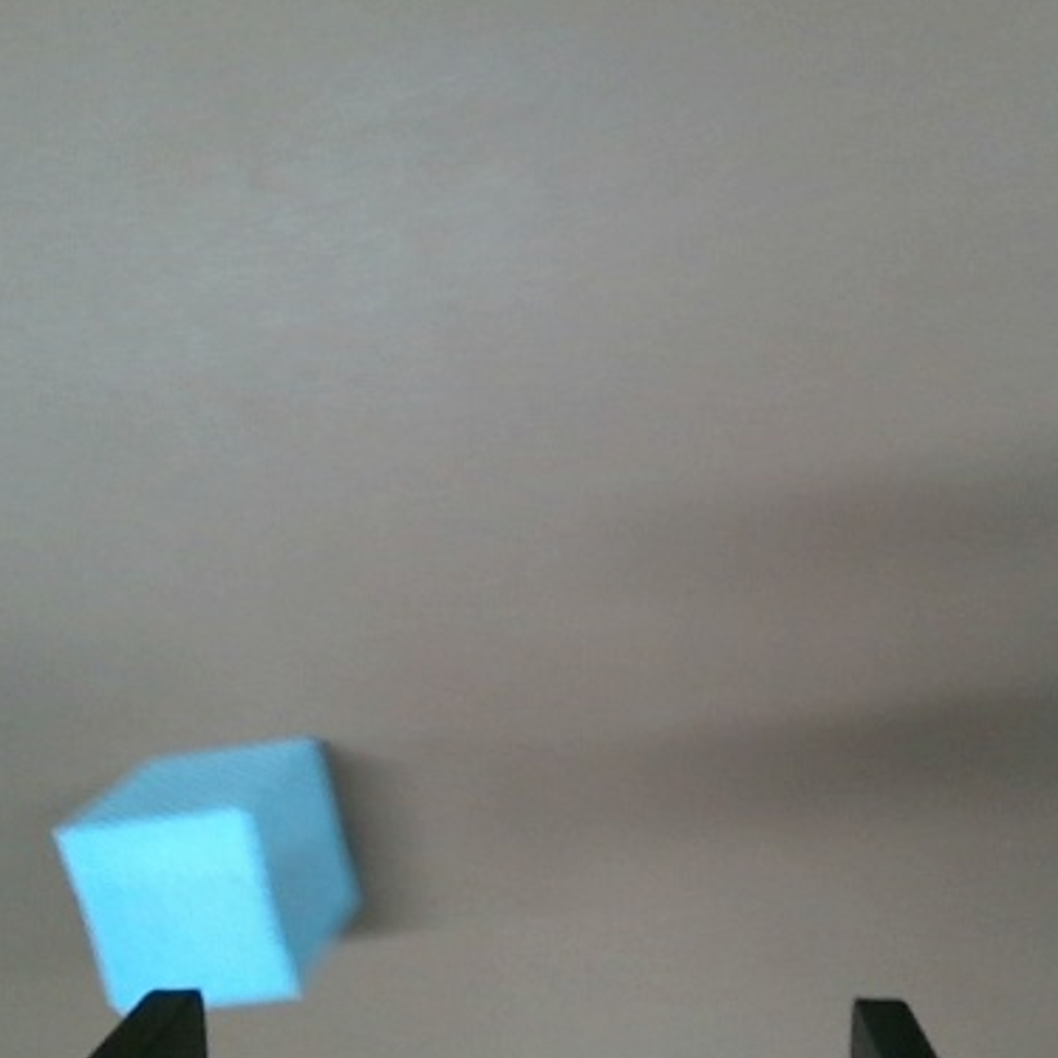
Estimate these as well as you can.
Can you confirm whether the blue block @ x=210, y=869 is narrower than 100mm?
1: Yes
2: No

1

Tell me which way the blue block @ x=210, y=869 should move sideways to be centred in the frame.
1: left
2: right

2

